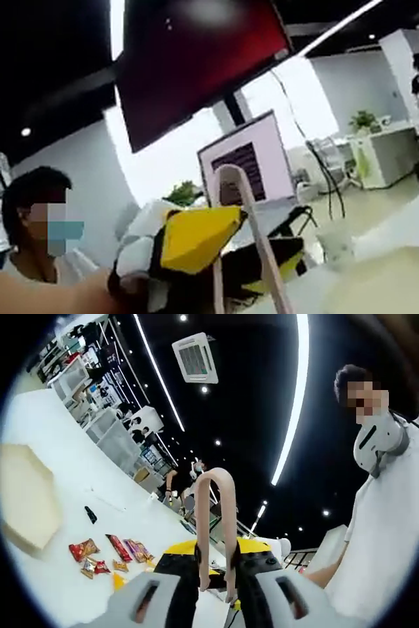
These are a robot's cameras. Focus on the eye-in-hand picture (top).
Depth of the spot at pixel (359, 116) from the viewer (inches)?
150.4 inches.
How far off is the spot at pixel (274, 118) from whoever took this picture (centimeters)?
71.9 centimeters.
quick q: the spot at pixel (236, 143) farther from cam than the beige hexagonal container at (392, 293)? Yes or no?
Yes.
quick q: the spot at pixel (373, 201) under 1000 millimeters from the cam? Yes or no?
No.
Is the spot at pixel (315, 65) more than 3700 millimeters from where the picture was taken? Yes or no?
Yes.
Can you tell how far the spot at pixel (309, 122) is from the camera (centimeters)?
512.9 centimeters.
